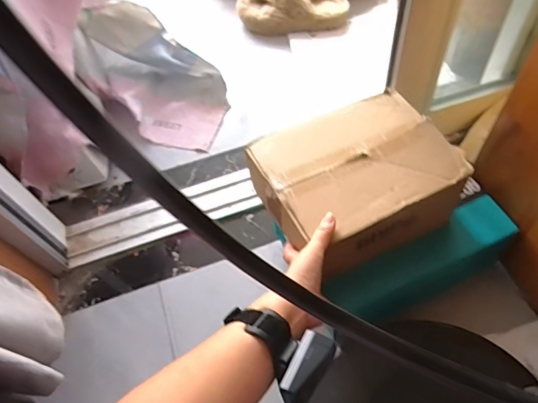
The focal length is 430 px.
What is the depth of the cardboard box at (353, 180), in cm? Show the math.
Edge pixels: (280, 228), (459, 148)
Physical size ≈ 28.4 cm
Apparent size = √((459 − 280)² + (228 − 148)²) = 196 px
Depth = focal length × physical size ÷ apparent size = 430 × 28.4 ÷ 196 = 62.3 cm
